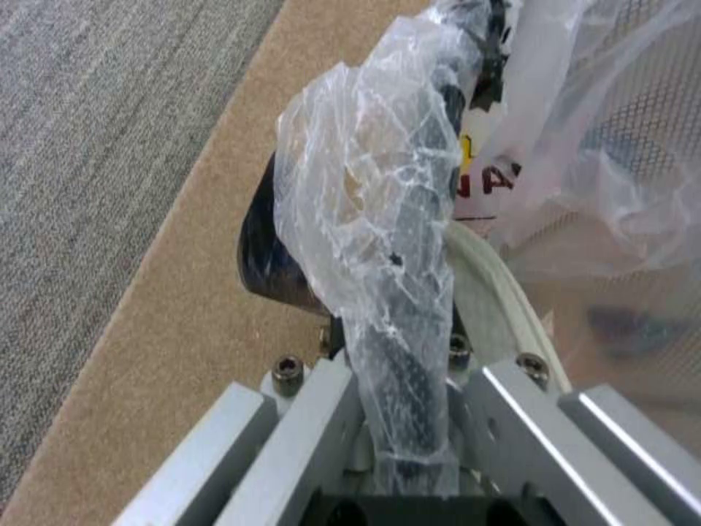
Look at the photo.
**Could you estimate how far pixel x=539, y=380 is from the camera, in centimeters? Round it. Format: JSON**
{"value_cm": 10}

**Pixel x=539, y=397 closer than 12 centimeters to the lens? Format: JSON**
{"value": true}

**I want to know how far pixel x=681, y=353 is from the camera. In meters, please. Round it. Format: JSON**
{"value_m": 0.19}

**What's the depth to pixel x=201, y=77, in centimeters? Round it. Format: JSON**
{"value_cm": 49}

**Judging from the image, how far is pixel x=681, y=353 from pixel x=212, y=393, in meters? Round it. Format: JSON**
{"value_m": 0.38}

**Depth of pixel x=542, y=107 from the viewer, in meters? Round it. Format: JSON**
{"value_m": 0.15}

